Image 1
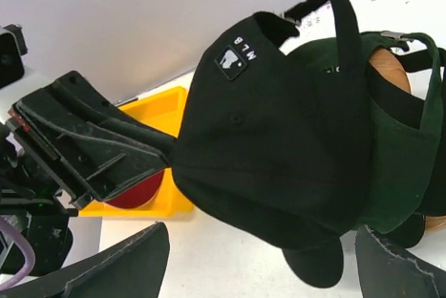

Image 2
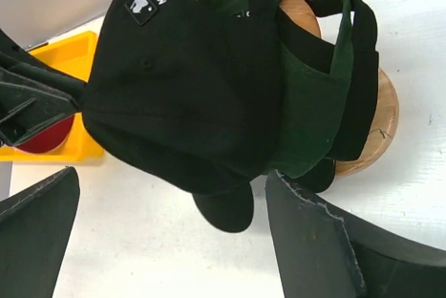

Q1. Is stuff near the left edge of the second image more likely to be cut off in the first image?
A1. no

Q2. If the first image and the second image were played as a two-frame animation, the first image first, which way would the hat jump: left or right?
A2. left

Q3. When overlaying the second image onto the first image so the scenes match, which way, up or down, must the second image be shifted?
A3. down

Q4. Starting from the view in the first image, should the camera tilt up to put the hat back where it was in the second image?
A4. no

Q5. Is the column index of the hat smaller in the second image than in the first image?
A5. yes

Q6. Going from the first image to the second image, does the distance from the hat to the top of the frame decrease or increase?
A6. decrease

